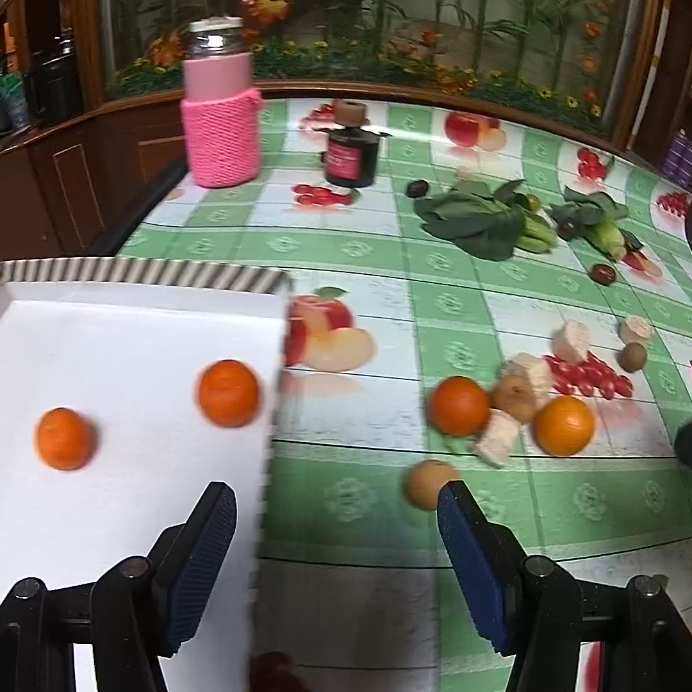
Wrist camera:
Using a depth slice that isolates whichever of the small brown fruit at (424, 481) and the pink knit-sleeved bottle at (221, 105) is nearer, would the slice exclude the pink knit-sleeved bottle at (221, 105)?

yes

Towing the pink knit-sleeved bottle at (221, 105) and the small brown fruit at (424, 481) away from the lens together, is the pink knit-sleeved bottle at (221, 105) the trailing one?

no

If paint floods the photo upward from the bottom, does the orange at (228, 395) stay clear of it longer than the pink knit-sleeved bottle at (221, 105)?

no

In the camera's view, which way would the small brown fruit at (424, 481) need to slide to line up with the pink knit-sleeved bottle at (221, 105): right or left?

left

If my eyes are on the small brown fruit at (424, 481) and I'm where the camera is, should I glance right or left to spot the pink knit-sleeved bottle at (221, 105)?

left

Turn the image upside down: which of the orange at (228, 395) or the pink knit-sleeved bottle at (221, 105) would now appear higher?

the orange

